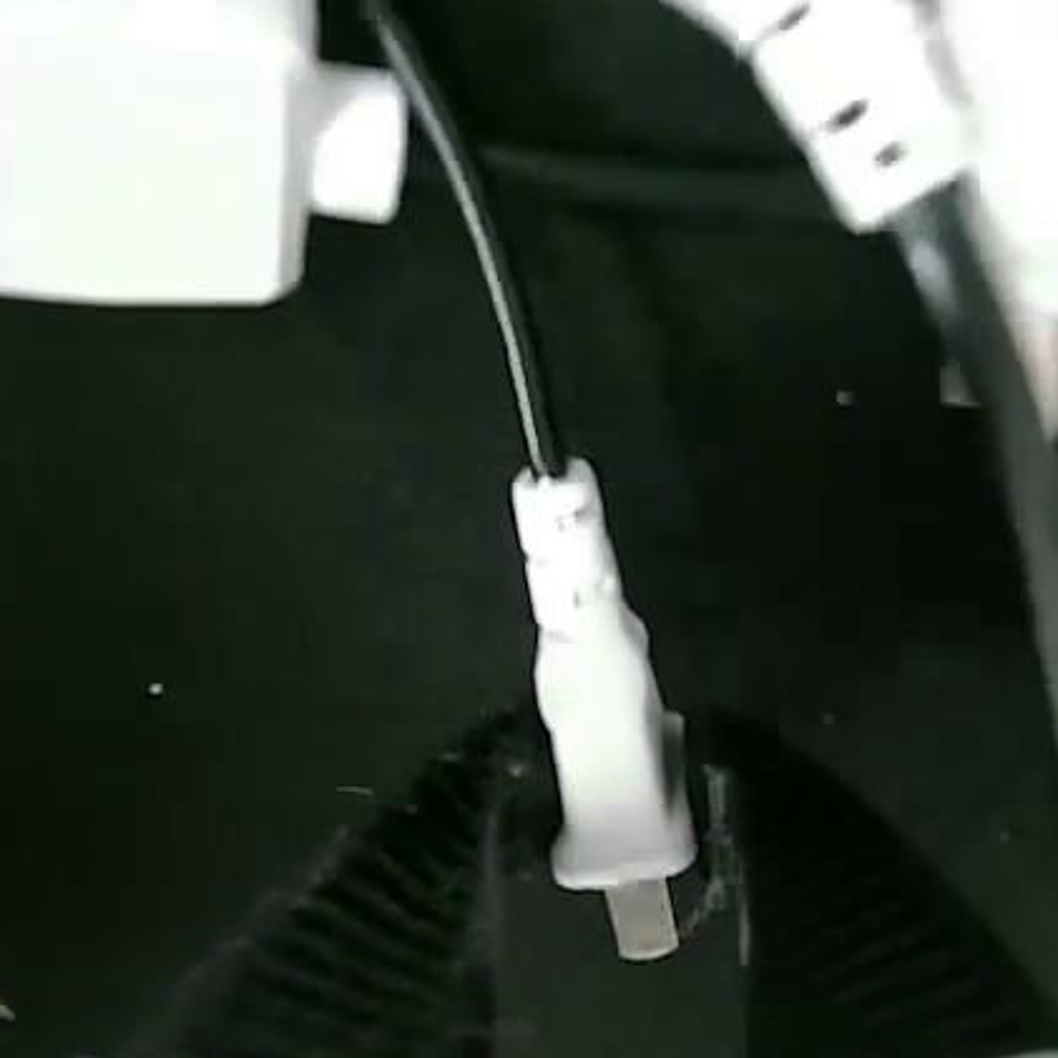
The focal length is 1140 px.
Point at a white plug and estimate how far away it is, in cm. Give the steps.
Location: (624, 843)
Endpoints: (544, 717), (662, 704)
Size in pixels = sqrt((662 - 544)^2 + (717 - 704)^2) = 119 px
True size: about 1.2 cm
Distance from the camera = focal length * true size / size in pixels = 1140 * 1.2 / 119 = 11.5 cm
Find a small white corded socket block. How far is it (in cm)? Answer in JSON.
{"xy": [109, 152], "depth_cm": 8.6}
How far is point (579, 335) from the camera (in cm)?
11.6
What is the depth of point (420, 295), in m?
0.114
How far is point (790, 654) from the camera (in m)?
0.145
